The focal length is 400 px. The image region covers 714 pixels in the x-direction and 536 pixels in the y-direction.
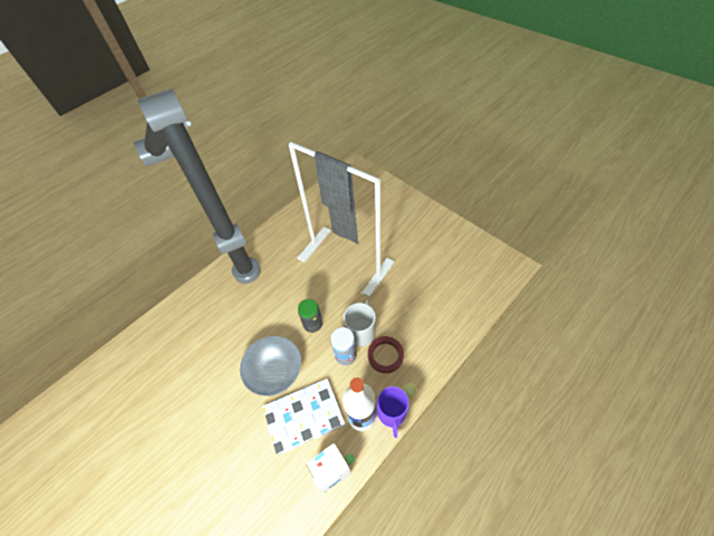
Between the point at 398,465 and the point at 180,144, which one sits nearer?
the point at 180,144

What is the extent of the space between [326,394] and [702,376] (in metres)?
1.72

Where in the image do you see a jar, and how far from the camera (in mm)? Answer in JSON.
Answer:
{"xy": [344, 346], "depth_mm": 1069}

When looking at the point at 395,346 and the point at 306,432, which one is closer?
the point at 306,432

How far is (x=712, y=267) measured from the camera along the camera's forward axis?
2030 millimetres

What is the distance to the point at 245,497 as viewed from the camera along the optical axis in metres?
1.01

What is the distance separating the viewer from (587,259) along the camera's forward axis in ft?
6.86

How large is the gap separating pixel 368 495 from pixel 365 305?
874 millimetres

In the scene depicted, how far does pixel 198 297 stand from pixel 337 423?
634 mm

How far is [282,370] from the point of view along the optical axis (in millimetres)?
1179

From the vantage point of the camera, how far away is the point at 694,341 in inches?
71.95

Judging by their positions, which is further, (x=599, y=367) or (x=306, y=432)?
(x=599, y=367)

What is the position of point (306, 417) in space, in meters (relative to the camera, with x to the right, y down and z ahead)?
(-0.139, 0.407, 1.085)

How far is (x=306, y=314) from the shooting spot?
3.771ft

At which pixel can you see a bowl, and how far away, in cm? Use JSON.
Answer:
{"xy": [270, 365], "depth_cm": 118.8}

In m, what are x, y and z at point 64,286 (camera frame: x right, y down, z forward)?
(-1.594, 0.100, 2.163)

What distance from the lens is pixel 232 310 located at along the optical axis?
1299 mm

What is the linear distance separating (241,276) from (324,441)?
590 mm

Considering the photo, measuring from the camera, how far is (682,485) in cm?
152.6

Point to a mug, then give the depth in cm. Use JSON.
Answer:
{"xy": [360, 322], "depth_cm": 125.1}
